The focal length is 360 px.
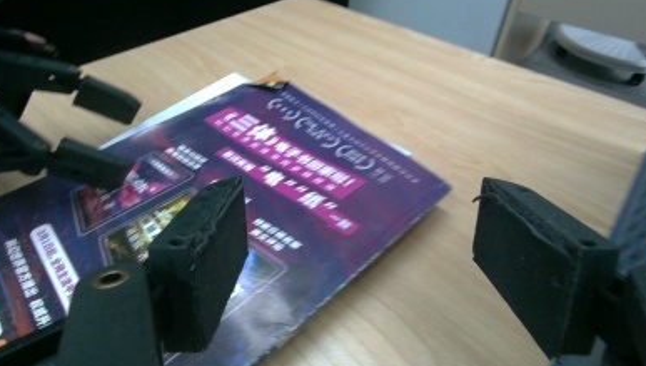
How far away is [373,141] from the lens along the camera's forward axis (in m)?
0.26

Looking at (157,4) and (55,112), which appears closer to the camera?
(55,112)

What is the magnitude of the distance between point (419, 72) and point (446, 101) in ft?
0.19

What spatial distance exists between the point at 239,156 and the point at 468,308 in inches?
6.79

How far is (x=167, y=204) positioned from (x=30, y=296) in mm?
77

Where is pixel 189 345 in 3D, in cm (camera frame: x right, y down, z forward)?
(-2.6, 3.2, 7.2)

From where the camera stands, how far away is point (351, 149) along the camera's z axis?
10.11 inches

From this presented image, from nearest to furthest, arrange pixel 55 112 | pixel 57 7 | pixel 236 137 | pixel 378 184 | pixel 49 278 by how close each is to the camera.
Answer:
pixel 49 278 → pixel 378 184 → pixel 236 137 → pixel 55 112 → pixel 57 7

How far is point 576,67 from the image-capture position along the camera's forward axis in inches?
59.19

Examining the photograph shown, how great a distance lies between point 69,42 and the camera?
1.18m

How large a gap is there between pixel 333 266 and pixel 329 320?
0.03 meters

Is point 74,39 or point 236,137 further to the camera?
point 74,39

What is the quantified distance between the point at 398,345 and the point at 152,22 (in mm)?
1504

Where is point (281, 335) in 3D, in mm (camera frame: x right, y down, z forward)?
(-19, 69, 166)

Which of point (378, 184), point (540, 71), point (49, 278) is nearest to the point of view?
point (49, 278)

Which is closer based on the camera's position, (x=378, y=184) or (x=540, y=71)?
(x=378, y=184)

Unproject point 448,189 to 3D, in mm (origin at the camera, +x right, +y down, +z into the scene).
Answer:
(81, 4, 233)

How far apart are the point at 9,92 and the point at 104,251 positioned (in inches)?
5.11

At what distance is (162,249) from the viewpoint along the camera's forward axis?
0.07m

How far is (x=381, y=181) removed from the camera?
0.23m

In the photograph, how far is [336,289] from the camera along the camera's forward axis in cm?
18.3

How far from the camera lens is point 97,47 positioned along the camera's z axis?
4.110ft

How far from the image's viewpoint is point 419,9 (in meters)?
1.49
